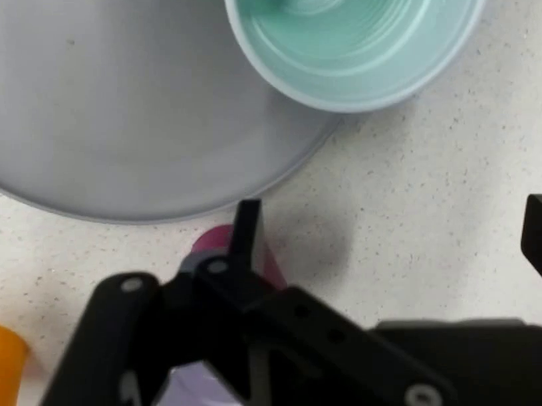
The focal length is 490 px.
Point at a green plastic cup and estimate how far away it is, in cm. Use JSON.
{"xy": [358, 48], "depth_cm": 22.0}
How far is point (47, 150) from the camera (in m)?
0.28
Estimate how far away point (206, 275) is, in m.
0.11
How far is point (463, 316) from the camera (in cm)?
42.5
